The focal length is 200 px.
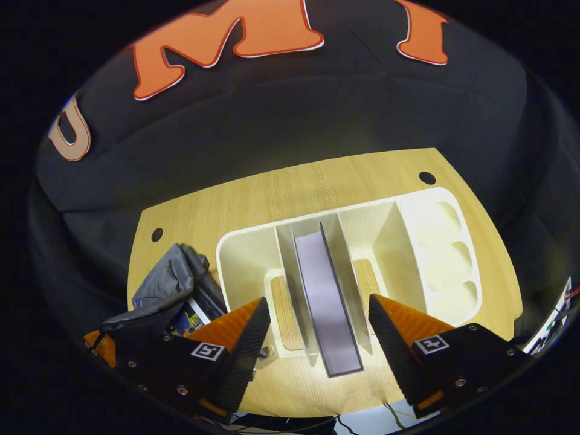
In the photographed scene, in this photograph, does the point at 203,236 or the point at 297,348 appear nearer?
the point at 297,348

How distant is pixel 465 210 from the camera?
1.170 ft

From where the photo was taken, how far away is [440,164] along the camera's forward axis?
463 mm

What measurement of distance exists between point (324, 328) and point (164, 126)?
55.3cm

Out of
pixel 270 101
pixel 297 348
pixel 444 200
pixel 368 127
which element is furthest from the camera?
pixel 368 127

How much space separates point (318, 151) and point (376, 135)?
0.600 feet

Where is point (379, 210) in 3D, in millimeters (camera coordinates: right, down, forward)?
(123, -12, 246)

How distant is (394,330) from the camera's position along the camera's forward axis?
79mm

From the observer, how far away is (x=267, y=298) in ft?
1.198

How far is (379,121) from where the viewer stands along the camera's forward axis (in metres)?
0.434

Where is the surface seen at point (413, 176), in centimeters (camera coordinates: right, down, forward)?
(34.9, -13.9, 46.2)

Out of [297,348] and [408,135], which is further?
[408,135]

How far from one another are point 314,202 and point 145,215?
27.42 inches

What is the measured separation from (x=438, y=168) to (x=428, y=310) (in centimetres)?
51.0

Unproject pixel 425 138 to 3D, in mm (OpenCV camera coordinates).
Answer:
(442, -310, 478)

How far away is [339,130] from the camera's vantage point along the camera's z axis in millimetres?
463

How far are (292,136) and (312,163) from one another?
0.448 feet

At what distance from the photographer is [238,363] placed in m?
0.066

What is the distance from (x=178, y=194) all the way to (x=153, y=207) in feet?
0.638

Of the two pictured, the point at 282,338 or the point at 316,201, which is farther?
the point at 316,201

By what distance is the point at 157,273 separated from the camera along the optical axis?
1.335 feet

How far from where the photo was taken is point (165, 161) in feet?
1.538

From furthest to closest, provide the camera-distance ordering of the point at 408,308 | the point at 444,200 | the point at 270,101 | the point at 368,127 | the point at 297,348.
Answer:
the point at 368,127, the point at 270,101, the point at 297,348, the point at 444,200, the point at 408,308
